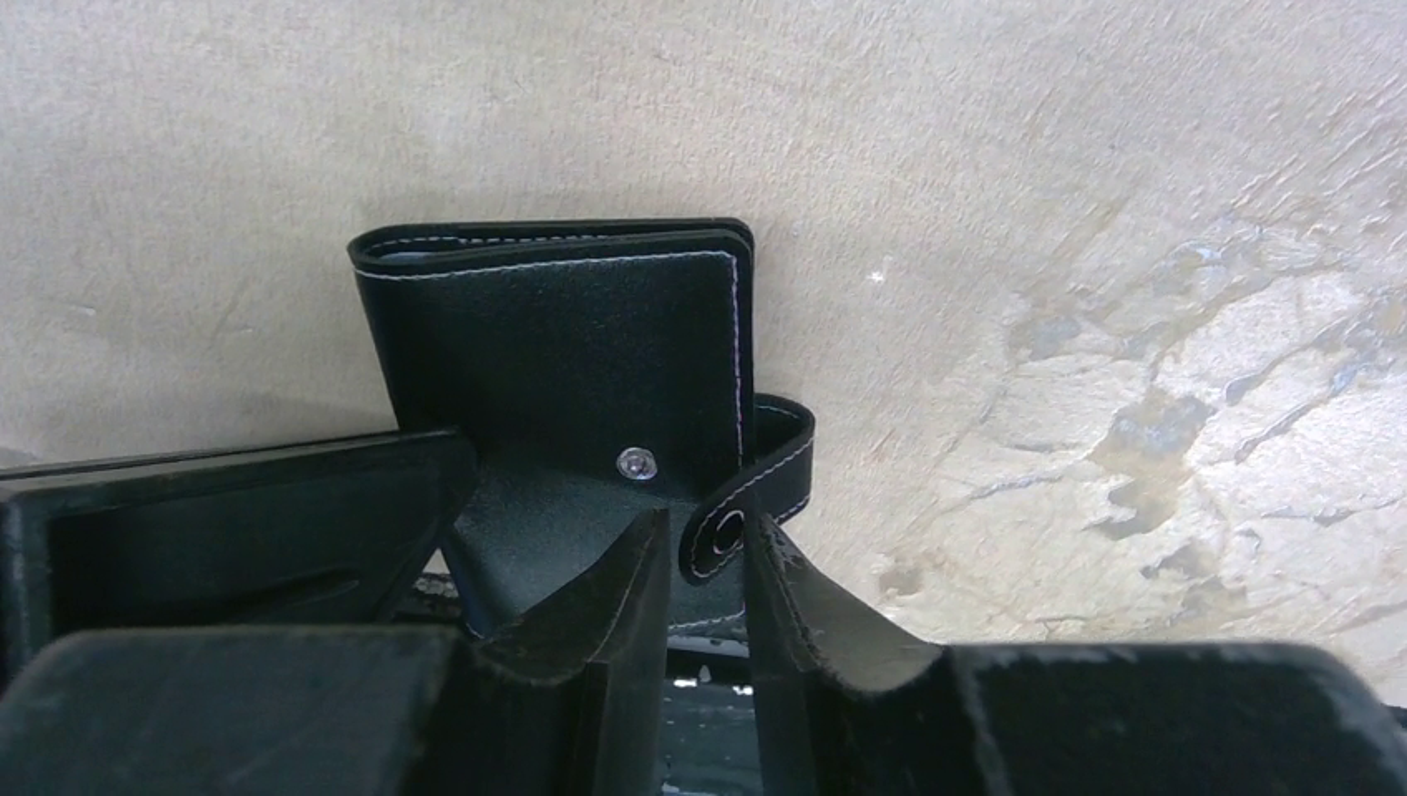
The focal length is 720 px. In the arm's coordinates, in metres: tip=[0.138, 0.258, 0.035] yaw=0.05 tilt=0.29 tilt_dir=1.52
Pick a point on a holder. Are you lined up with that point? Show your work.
Holder: pixel (564, 349)
Where the gripper would land: (707, 528)
Error right in the image ≈ -0.027 m
Error up in the image ≈ 0.036 m
Image right, in the arm's axes = (cos(yaw), sin(yaw)) = (cos(0.05), sin(0.05)) = (0.999, 0.050)
Image up, in the arm's axes = (-sin(yaw), cos(yaw)) = (-0.050, 0.999)
Move = error right · image right + error up · image up = -0.027 · (0.999, 0.050) + 0.036 · (-0.050, 0.999) = (-0.029, 0.035) m
New position = tip + move = (0.138, 0.258) + (-0.029, 0.035) = (0.109, 0.293) m
Distance to move = √((-0.029)² + 0.035²) = 0.045 m
Lined up (within 0.02 m)? 0.045 ≥ 0.02, so no
